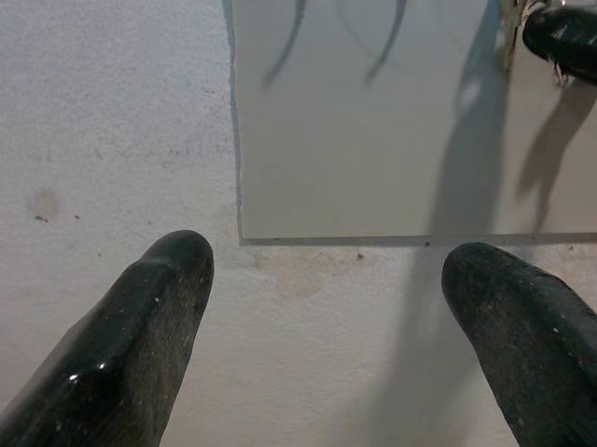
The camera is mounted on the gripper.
Quick one: the spot at (x=240, y=20) or the spot at (x=401, y=251), which is farther out from the camera? Reply in plain English. The spot at (x=401, y=251), I'd say.
From this vantage point, how far off is the spot at (x=399, y=43), in mm? Reply in plain English. Approximately 244 mm.
How far into the scene is the spot at (x=461, y=127), counting from the camera, in mm? Reply in plain English. Around 263 mm.
depth of the spot at (x=222, y=74)
Measure in mm. Reply in plain English. I'd estimate 248 mm.
What is the distance between the camera and the spot at (x=333, y=229), in mm? Reply in plain English. Roughly 287 mm.
What's the distance from my viewpoint to the spot at (x=358, y=22), in mm? Reply in plain English. About 239 mm.
